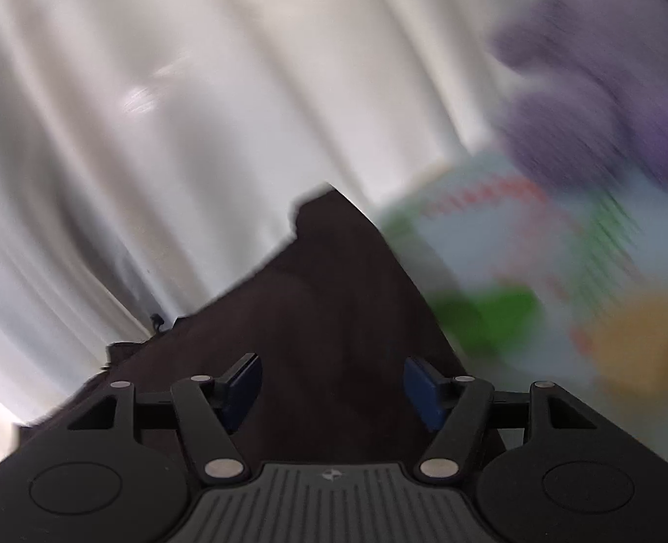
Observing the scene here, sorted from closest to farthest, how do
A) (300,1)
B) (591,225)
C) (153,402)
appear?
1. (153,402)
2. (591,225)
3. (300,1)

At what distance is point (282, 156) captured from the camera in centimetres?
45.6

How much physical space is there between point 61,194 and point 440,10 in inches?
23.43

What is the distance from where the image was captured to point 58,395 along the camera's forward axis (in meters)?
0.549

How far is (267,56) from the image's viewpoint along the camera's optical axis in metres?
0.382

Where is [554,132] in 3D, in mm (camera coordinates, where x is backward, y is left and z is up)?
(-202, -151, 96)

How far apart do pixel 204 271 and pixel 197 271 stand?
1.2 cm

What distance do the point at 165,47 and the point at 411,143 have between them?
35.3 centimetres

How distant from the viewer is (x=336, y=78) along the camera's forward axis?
1.338ft

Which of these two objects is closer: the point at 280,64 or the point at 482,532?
the point at 482,532

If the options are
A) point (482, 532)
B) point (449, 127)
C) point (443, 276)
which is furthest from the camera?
point (449, 127)

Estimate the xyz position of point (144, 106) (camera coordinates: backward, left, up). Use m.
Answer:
(-0.384, 0.243, 0.212)

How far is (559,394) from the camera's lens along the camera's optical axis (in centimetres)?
7.6

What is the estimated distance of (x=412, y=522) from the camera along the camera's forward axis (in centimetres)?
4.3

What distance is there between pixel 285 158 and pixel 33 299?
489 mm

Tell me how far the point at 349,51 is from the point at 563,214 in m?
0.323

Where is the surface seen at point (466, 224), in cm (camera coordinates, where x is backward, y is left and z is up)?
(-28.2, -10.9, 3.9)

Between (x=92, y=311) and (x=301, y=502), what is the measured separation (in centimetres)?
56.7

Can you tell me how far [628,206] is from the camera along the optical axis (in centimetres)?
18.4

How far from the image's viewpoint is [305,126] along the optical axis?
0.438 m

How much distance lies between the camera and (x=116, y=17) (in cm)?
31.3

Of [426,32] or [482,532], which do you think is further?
[426,32]

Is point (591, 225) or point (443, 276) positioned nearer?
point (591, 225)
